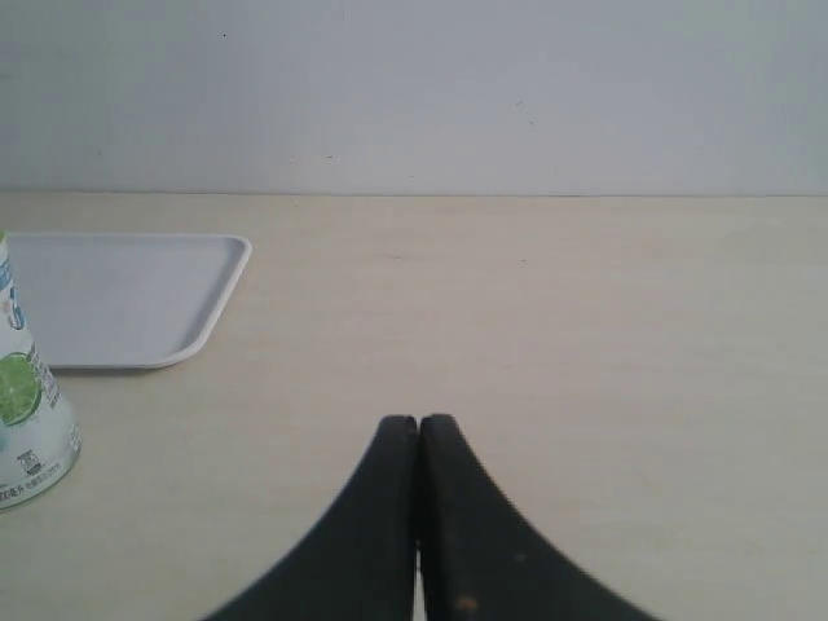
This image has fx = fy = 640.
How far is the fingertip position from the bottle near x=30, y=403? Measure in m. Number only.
0.290
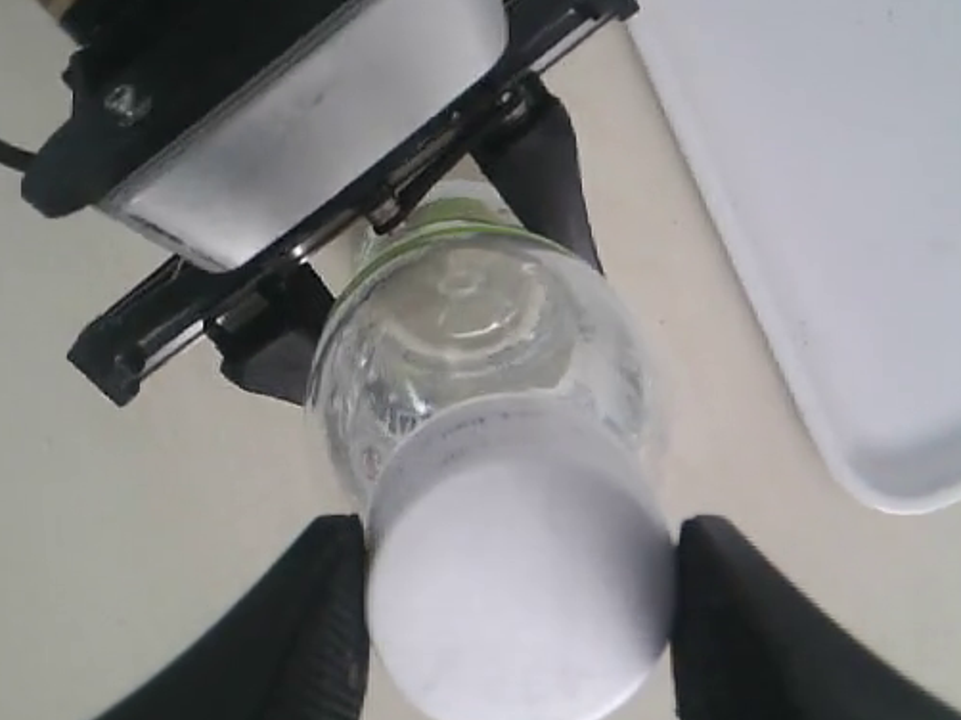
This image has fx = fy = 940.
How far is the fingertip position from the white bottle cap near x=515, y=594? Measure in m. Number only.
0.026
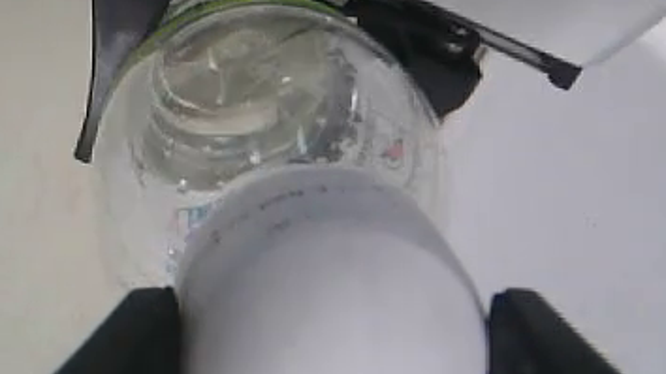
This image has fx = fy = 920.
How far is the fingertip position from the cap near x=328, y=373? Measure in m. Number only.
0.025
